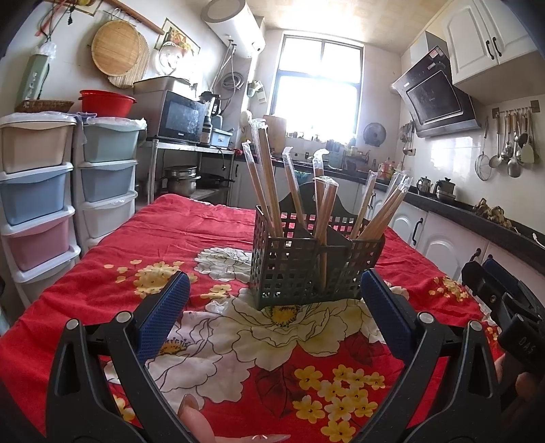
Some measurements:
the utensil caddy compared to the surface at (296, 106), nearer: The utensil caddy.
